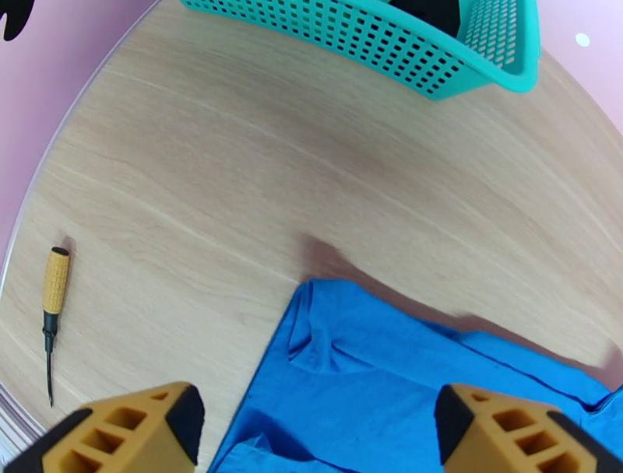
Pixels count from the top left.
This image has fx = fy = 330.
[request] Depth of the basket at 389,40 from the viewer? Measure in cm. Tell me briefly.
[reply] I'd say 19.4 cm.
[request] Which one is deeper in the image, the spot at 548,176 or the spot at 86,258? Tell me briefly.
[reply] The spot at 548,176 is further away.
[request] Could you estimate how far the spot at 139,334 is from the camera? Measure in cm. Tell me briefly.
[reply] Looks like 22.0 cm.
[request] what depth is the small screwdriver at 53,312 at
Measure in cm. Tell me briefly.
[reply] 19.7 cm.
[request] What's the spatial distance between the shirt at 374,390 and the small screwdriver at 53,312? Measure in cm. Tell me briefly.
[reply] About 27.4 cm, straight-line.
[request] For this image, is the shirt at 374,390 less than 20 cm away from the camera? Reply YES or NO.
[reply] NO
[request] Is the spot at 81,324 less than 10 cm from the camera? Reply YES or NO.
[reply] NO
